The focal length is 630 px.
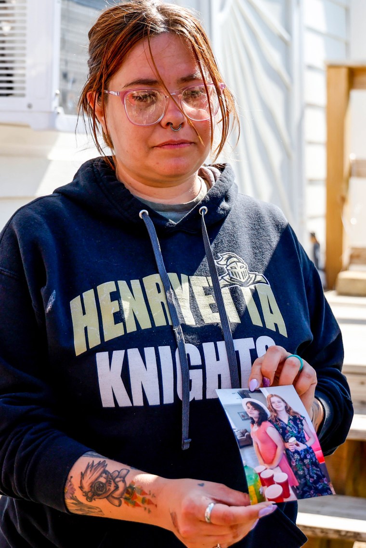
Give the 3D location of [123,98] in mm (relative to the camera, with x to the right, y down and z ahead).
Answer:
(-130, -381, 1370)

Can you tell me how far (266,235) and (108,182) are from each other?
1.33 feet

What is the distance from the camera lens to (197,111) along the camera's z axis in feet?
4.54

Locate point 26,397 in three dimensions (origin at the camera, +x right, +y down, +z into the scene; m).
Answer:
(-0.30, 0.24, 1.23)

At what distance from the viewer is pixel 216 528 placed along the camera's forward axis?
103 cm

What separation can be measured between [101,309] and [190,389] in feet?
0.81

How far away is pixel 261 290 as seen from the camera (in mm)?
1451

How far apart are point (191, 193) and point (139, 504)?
73 cm

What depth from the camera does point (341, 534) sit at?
2.15 metres

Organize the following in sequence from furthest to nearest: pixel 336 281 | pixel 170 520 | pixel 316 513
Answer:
pixel 336 281 > pixel 316 513 > pixel 170 520

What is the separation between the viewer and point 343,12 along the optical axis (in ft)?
22.2

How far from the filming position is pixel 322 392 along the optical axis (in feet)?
4.94

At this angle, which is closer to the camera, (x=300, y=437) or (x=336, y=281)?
(x=300, y=437)

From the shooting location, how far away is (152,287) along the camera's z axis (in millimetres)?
1353

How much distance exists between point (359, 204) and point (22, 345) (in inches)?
250

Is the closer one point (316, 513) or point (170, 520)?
point (170, 520)

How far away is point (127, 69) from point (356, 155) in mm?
6076

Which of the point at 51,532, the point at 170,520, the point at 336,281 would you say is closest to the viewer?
the point at 170,520

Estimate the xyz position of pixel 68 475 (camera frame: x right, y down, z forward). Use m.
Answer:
(-0.21, 0.37, 1.16)

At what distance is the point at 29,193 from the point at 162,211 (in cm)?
115

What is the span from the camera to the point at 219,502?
1057 mm

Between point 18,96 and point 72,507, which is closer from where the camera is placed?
point 72,507

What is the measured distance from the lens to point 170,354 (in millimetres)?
1298
